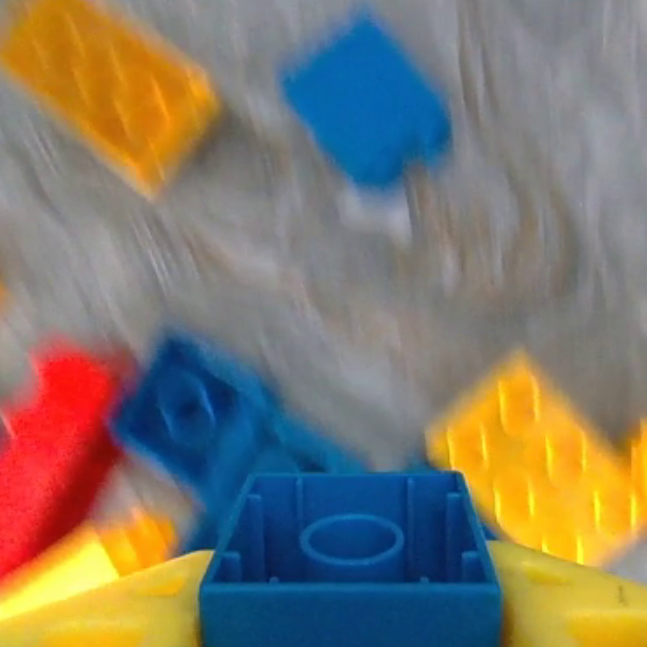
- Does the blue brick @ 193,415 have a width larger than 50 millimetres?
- Nope.
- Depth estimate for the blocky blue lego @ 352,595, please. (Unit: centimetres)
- Approximately 7.0 centimetres.
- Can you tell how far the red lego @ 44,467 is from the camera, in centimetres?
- 17.1 centimetres, roughly.
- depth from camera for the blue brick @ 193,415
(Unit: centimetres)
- I'd estimate 17.4 centimetres.
